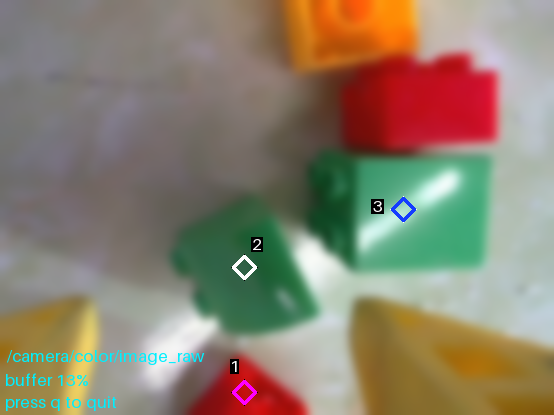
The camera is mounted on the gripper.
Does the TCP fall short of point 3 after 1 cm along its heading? yes
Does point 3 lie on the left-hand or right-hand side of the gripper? right
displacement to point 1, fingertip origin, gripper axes 1 cm to the right, 5 cm down, 1 cm forward
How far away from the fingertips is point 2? 2 cm
